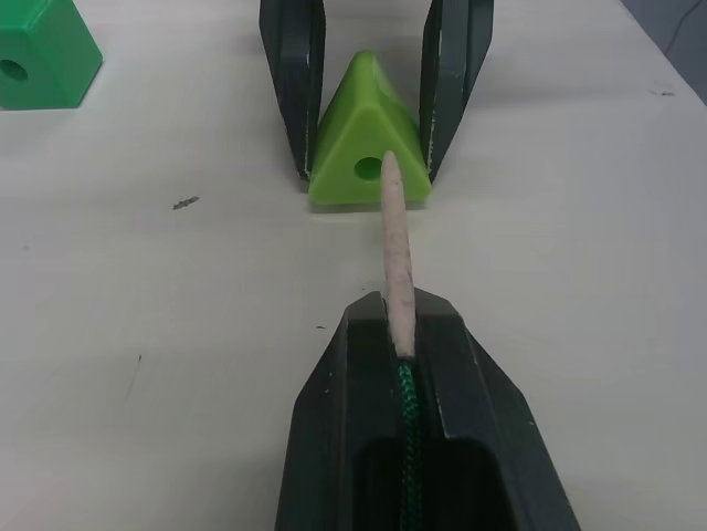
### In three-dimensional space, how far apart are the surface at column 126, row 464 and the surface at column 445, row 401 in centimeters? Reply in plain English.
A string stretched from the surface at column 126, row 464 to the surface at column 445, row 401 would measure 7.0 cm.

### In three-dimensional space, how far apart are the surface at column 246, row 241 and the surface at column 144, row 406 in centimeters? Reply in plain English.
A string stretched from the surface at column 246, row 241 to the surface at column 144, row 406 would measure 4.8 cm.

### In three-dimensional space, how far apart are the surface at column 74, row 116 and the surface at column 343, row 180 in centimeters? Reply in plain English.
A string stretched from the surface at column 74, row 116 to the surface at column 343, row 180 would measure 11.0 cm.

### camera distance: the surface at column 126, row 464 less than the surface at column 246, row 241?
Yes.

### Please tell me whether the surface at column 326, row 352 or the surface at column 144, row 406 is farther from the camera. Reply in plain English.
Of the pair the surface at column 326, row 352 and the surface at column 144, row 406, the one farther out is the surface at column 144, row 406.

